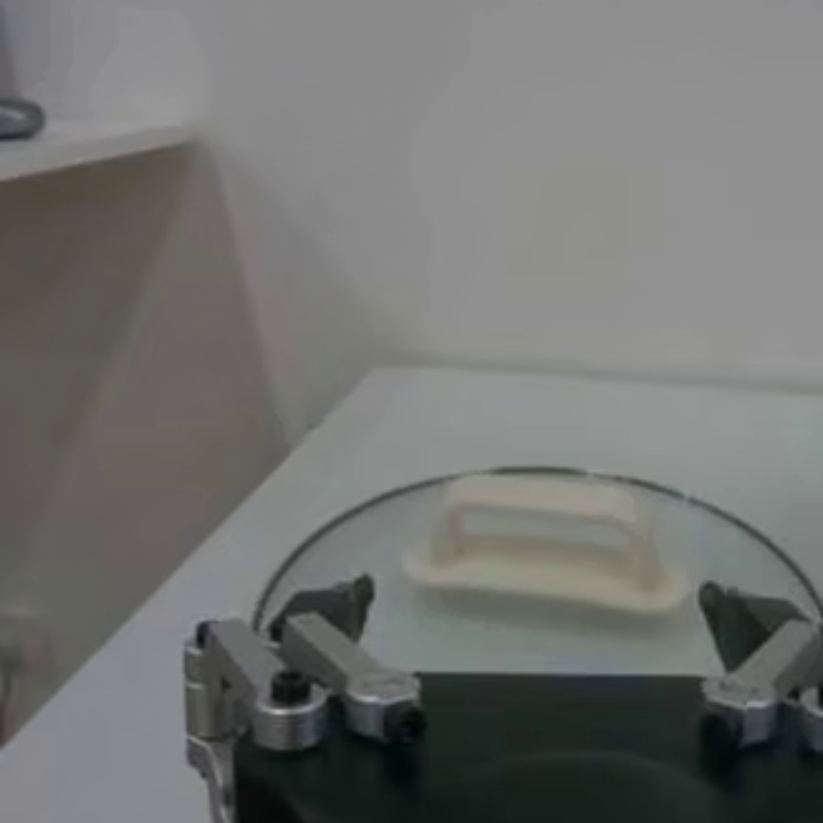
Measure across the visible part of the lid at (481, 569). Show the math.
Real span ≈ 27.9 cm
Endpoints: (284, 566), (804, 574)
Span in pixels = √((804 − 284)² + (574 − 566)²) = 520 px
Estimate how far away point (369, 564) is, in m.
0.45
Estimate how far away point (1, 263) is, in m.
0.80
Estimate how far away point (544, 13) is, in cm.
61.8
